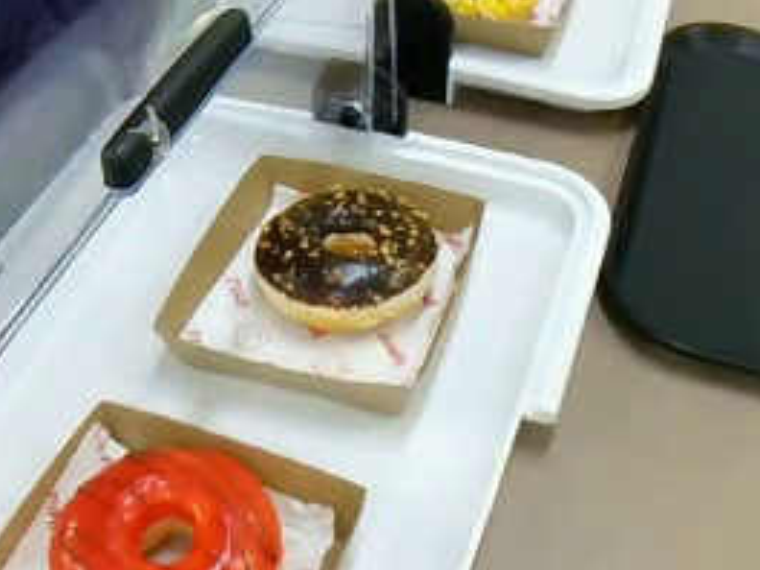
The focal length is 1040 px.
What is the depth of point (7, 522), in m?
0.423
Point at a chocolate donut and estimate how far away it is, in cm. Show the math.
Location: (349, 254)
Endpoints: (254, 259), (436, 259)
Size in the image = 436 - 254 = 182 px
Real size ≈ 9.4 cm
Depth = focal length × real size / size in the image = 1040 × 9.4 / 182 = 53.7 cm
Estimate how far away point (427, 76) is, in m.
0.651
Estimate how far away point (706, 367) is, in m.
0.514
